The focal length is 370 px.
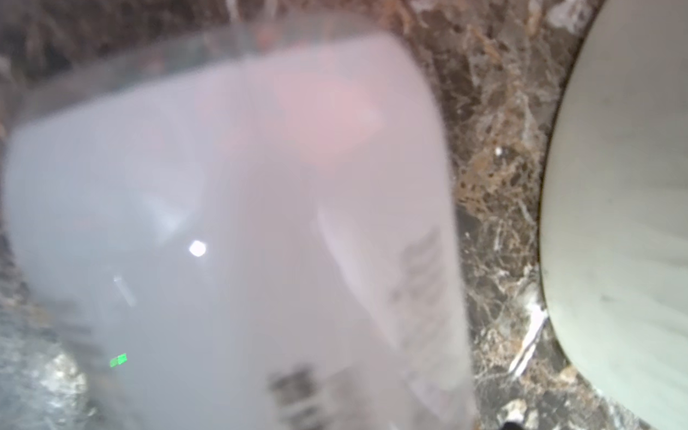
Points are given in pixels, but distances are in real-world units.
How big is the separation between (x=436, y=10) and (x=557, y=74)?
0.183 ft

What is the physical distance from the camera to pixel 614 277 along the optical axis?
11.9cm

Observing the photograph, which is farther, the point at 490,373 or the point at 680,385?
the point at 490,373

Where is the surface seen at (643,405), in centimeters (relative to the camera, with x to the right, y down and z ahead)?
(11.1, 6.6, 13.3)

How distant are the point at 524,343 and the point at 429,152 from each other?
0.306 feet

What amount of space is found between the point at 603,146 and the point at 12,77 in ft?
0.54

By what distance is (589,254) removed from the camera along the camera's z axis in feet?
0.41

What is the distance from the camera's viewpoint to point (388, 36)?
0.354 ft

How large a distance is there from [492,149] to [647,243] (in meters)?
0.05

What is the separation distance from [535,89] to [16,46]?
150 mm

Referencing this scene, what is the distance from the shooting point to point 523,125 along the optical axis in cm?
13.6

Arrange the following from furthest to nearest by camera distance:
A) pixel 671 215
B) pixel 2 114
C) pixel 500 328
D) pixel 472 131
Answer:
1. pixel 500 328
2. pixel 472 131
3. pixel 671 215
4. pixel 2 114

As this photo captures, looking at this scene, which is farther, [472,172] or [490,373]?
[490,373]

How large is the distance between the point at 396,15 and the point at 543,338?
138 millimetres

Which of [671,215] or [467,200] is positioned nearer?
[671,215]

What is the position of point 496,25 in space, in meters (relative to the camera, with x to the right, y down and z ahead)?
(0.050, -0.058, 0.124)

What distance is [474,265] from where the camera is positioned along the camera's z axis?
0.454 feet

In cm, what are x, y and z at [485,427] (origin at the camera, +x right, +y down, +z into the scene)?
(6.2, 8.7, 15.7)

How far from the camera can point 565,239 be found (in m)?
0.14

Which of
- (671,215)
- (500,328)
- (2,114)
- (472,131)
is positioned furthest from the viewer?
(500,328)

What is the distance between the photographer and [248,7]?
0.10m

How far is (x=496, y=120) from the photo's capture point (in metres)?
0.13

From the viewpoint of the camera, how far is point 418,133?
0.391ft
